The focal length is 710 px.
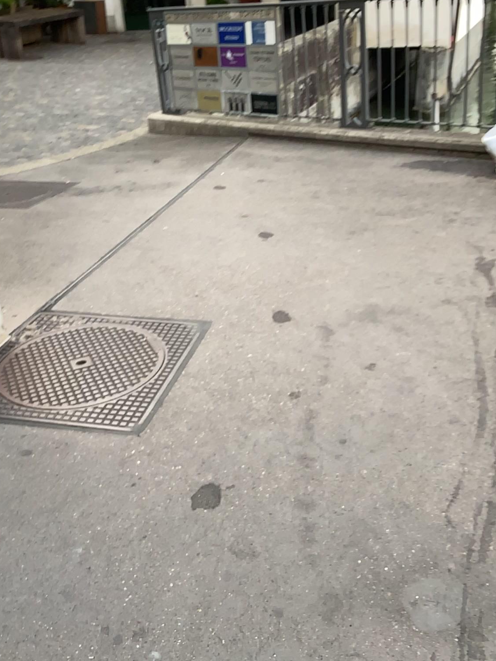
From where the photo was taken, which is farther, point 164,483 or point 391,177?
point 391,177

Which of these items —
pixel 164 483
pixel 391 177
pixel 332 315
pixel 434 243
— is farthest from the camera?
pixel 391 177

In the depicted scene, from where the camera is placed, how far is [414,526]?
1896 mm

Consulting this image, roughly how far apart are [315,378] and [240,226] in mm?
1756

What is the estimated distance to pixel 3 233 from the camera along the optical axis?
14.0 feet

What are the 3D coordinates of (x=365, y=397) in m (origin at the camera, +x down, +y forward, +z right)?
(0.23, 2.45, 0.41)

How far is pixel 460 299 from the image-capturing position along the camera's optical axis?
3.09 meters

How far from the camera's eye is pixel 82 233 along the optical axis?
166 inches

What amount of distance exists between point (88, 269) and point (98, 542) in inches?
80.4

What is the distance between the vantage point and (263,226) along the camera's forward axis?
13.5ft

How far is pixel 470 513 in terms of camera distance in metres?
1.92

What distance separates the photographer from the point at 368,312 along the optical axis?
3.04 meters

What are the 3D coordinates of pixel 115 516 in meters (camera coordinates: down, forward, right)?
(0.52, 2.01, -0.38)

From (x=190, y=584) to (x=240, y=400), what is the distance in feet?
2.71

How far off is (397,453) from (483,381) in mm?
525

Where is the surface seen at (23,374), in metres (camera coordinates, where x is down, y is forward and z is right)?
(0.17, 2.76, -0.88)

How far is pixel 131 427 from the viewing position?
94.5 inches

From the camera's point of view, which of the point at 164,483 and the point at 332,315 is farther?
the point at 332,315

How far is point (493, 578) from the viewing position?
67.6 inches

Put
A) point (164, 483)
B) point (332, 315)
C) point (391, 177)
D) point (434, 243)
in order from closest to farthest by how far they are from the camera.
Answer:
point (164, 483) < point (332, 315) < point (434, 243) < point (391, 177)

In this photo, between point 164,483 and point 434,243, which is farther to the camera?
point 434,243

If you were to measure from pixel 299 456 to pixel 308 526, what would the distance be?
0.30 metres

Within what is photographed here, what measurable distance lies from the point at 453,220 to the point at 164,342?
77.3 inches
